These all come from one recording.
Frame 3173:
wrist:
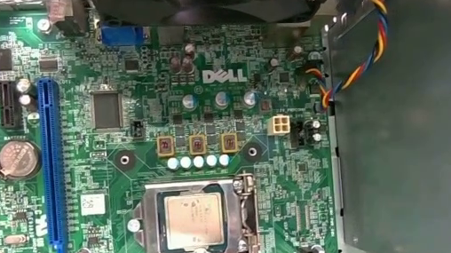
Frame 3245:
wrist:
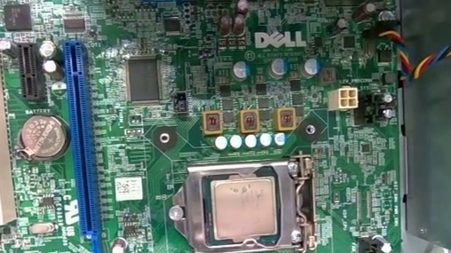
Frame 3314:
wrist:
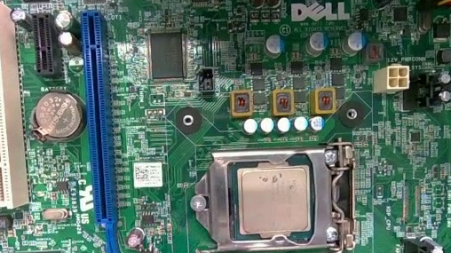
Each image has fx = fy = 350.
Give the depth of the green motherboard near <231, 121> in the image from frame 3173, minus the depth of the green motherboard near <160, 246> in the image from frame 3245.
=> 3.1 centimeters
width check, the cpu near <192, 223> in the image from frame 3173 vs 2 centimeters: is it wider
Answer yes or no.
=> yes
